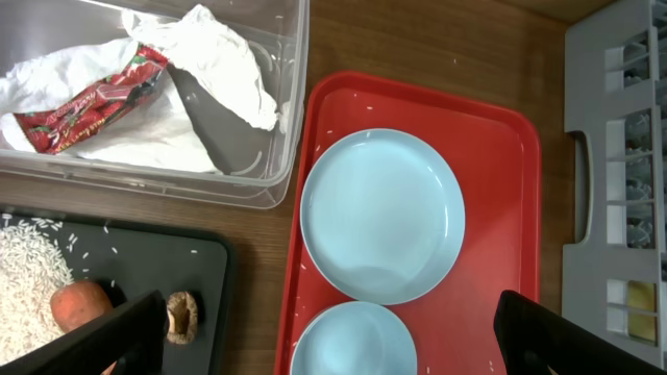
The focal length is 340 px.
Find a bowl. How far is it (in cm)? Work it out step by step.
Pixel: (355, 342)
Endpoints: (300, 338), (411, 338)
Apparent size = 411 - 300 = 111 px
Physical size ≈ 10.7 cm
Depth = focal length · physical size / apparent size = 340 · 10.7 / 111 = 32.8 cm
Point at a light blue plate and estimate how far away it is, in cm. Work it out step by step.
Pixel: (383, 213)
Endpoints: (382, 129), (382, 303)
Apparent size = 303 - 129 = 174 px
Physical size ≈ 18.4 cm
Depth = focal length · physical size / apparent size = 340 · 18.4 / 174 = 36.0 cm
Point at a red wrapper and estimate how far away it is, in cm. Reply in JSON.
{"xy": [56, 128], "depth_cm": 27.6}
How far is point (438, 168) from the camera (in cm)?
38.2
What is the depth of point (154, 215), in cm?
32.1
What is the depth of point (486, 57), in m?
0.44
